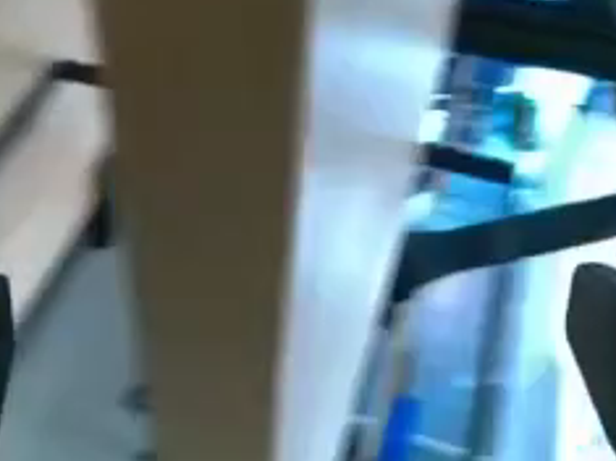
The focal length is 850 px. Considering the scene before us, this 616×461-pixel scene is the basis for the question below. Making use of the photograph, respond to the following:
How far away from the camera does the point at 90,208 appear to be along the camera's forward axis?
1.301ft

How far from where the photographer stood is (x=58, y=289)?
38.4cm

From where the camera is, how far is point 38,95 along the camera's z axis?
31.2cm

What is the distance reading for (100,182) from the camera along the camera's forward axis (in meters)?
0.40

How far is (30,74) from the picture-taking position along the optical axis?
302mm

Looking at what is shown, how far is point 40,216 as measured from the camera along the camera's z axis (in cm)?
34.3

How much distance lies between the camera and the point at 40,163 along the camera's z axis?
0.33 metres
